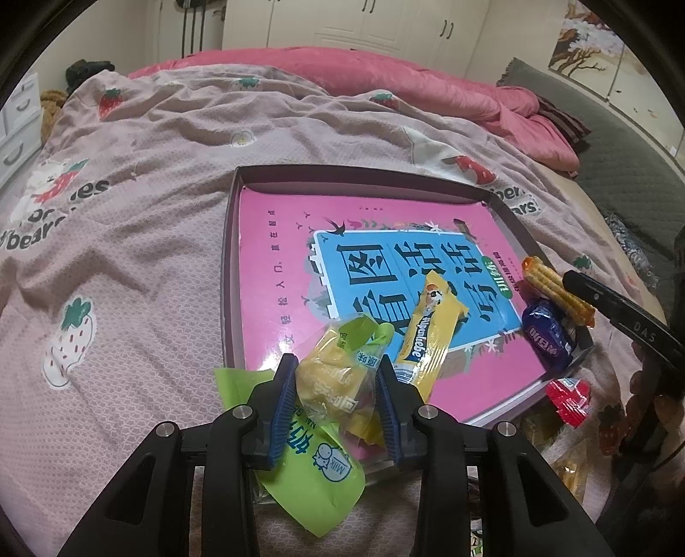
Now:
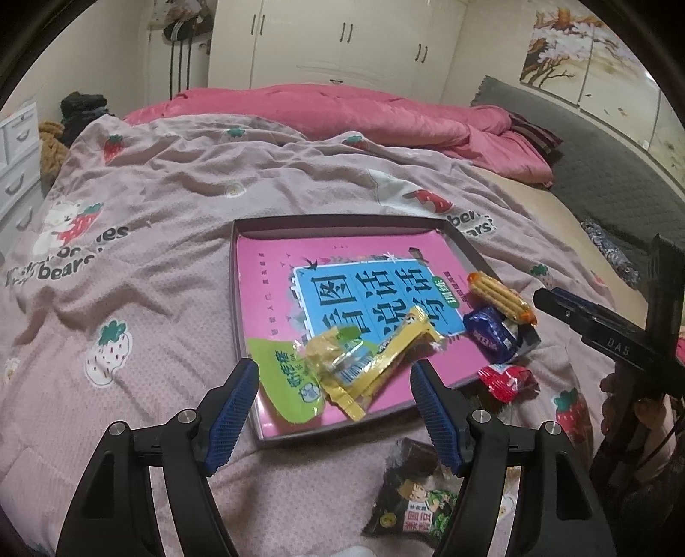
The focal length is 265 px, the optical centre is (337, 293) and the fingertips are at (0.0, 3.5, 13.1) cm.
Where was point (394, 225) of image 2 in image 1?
[435, 190]
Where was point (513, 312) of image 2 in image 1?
[573, 309]
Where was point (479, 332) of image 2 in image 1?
[538, 331]
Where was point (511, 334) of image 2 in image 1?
[570, 337]
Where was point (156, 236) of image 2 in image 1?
[140, 190]
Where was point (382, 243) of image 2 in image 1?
[423, 210]
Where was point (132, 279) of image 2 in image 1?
[100, 243]
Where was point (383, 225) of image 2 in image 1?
[423, 189]
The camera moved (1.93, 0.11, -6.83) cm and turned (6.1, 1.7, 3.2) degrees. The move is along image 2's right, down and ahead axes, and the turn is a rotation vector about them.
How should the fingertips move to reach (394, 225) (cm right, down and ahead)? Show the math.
In image 1: (435, 190)
Lens distortion: too large to triangulate
Estimated depth ≈ 34.6 cm
Right of the camera ≈ 7.8 cm
Down from the camera ≈ -9.3 cm
From the fingertips = (right, down, depth) - fingertips = (7.8, -9.3, 34.6) - (0.0, 3.5, 13.1) = (7.8, -12.8, 21.5) cm
Between the fingers? no
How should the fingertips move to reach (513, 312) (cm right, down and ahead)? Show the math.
In image 1: (573, 309)
Lens distortion: too large to triangulate
Estimated depth ≈ 23.7 cm
Right of the camera ≈ 18.8 cm
Down from the camera ≈ 2.0 cm
From the fingertips = (right, down, depth) - fingertips = (18.8, 2.0, 23.7) - (0.0, 3.5, 13.1) = (18.8, -1.5, 10.6) cm
Between the fingers? no
